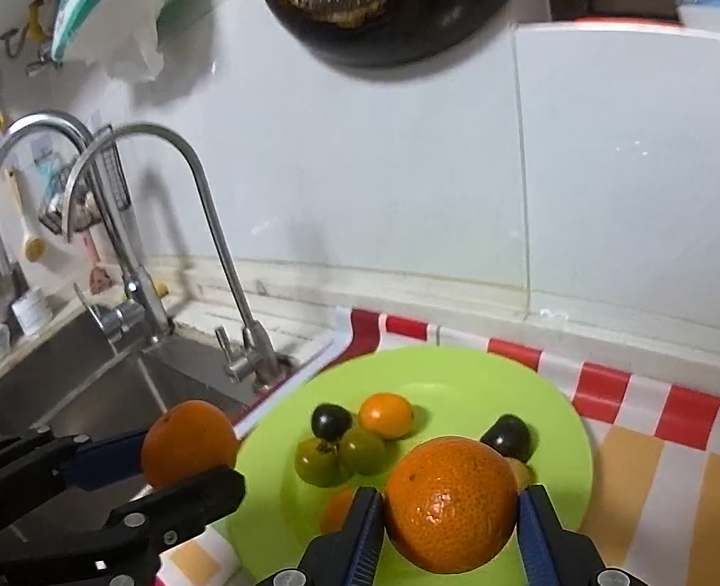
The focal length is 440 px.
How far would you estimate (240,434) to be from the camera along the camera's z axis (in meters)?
0.322

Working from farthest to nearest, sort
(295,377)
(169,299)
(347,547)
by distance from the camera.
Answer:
(169,299) → (295,377) → (347,547)

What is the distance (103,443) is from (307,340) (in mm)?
284

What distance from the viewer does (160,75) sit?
0.475 metres

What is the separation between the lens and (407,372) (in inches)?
12.52

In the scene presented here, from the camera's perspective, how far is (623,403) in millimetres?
244

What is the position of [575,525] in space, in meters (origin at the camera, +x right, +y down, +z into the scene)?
(0.099, 0.107, 0.166)

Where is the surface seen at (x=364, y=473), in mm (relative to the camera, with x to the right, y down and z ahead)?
(0, 106, 246)

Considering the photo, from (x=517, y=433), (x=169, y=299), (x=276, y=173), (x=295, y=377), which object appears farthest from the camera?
(x=169, y=299)

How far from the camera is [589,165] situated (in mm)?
232

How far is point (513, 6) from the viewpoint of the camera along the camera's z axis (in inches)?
8.54

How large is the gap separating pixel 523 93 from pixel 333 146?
0.166 metres

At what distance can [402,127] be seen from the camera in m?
0.307

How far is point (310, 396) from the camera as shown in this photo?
315mm

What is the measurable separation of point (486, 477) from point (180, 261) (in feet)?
2.067

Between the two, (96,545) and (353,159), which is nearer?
(96,545)

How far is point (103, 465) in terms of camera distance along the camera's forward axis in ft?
0.486

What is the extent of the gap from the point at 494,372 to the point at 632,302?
10.7 centimetres

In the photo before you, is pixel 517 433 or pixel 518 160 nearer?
pixel 517 433

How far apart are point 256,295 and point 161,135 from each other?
249mm

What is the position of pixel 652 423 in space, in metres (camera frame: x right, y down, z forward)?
(0.186, 0.079, 0.226)

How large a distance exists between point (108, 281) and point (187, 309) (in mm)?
442

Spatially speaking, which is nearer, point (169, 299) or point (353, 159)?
point (353, 159)
